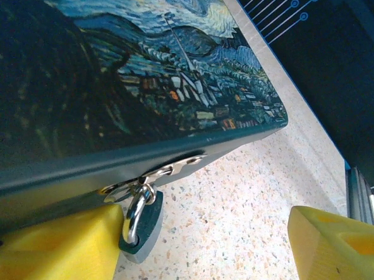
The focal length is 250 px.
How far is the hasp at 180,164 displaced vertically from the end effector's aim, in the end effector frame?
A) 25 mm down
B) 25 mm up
B

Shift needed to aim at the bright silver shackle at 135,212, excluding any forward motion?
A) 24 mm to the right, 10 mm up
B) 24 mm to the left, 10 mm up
B

